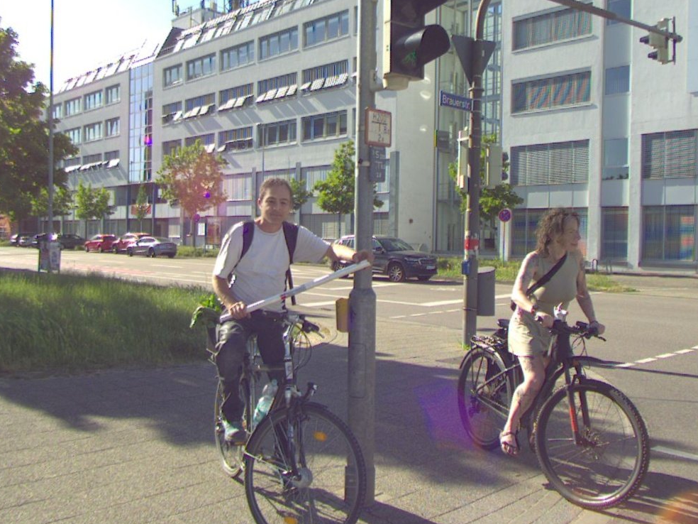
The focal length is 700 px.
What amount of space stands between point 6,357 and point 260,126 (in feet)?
172

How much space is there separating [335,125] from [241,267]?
50163 mm

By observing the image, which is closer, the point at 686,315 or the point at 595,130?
the point at 686,315

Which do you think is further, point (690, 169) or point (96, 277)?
point (690, 169)

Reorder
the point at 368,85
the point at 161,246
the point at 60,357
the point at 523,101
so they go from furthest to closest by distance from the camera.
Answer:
1. the point at 161,246
2. the point at 523,101
3. the point at 60,357
4. the point at 368,85

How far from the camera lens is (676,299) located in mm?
19439

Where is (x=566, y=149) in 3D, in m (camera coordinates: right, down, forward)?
(12.56, -6.38, 43.02)

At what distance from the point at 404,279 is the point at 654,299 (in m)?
8.73

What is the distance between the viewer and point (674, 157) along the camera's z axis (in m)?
36.4

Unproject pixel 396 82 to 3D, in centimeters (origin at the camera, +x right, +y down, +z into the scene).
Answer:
(26, -97, 401)

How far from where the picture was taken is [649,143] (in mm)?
37145

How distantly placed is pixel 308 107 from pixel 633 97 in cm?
2375

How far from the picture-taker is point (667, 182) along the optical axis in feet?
120

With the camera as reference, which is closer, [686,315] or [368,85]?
[368,85]

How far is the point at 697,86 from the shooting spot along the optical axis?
116ft

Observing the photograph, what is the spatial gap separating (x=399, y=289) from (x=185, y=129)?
4762 centimetres

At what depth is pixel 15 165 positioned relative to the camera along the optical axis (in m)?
22.9

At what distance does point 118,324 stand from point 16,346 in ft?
5.93

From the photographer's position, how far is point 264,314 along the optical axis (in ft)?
13.2

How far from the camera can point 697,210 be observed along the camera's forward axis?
3599 centimetres

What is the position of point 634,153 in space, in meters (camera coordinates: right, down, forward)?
(14.29, -5.32, 37.53)

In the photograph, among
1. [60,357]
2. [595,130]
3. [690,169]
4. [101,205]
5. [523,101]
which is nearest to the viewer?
[60,357]

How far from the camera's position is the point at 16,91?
74.0 feet
